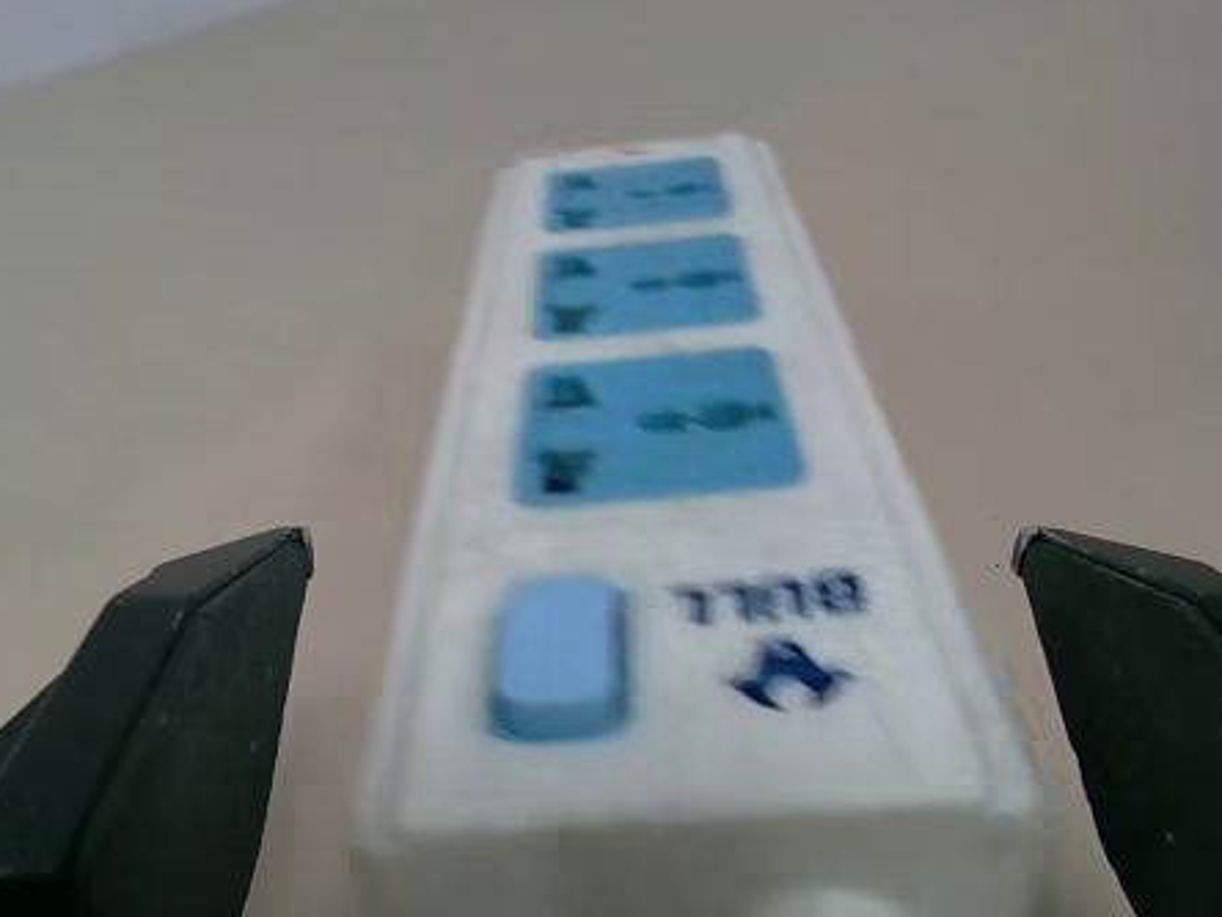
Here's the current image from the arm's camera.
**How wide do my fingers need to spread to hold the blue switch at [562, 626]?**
1.1 centimeters

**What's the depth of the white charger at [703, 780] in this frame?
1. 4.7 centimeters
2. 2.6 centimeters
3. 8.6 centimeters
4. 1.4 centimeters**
3. 8.6 centimeters

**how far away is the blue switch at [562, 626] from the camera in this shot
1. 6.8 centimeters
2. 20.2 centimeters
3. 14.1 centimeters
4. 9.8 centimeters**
4. 9.8 centimeters

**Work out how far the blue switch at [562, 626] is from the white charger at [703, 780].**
2.0 centimeters

